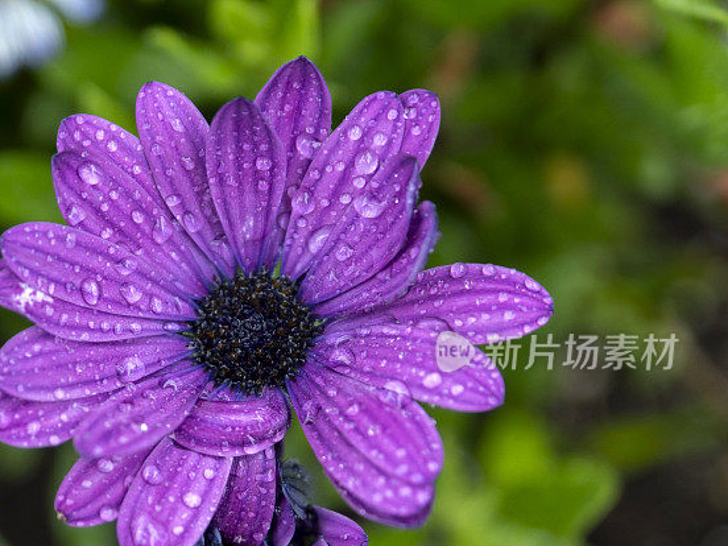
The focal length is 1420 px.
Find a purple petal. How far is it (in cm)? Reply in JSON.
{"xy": [296, 131], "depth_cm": 13.8}
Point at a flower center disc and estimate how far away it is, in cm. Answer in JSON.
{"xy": [252, 331], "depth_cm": 15.2}
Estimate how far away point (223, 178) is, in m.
0.139
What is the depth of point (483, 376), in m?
0.126
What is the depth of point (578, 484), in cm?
19.6
